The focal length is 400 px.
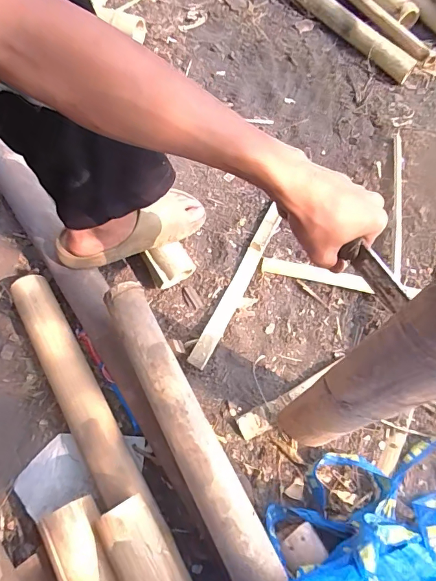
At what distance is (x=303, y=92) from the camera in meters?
0.96

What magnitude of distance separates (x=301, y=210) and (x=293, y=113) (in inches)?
26.61

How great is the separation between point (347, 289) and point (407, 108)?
1.660 feet

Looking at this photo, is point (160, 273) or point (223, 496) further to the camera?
point (160, 273)

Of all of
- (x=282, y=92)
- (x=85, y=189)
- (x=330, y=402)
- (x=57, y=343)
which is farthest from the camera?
(x=282, y=92)

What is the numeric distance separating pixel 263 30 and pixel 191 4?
215mm

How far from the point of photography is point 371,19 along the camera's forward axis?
1.07 metres

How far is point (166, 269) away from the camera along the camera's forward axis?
2.377 feet

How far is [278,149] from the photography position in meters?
0.36

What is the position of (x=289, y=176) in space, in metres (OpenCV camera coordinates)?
(0.064, -0.103, 0.360)

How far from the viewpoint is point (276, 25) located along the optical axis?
3.361 feet

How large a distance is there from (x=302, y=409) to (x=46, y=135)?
454mm

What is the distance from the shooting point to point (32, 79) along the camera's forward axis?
281 mm

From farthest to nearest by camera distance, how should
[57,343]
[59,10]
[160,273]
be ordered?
[160,273], [57,343], [59,10]

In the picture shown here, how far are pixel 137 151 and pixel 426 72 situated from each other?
2.770ft

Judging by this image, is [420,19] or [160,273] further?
[420,19]

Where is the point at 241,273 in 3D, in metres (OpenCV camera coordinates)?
(0.045, -0.033, 0.765)

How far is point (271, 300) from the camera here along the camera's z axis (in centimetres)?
76.3

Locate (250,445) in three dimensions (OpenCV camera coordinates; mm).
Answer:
(52, 251, 668)

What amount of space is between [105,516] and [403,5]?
124.5 cm

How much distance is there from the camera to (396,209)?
819mm

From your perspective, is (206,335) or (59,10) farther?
(206,335)

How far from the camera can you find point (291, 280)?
0.78 m
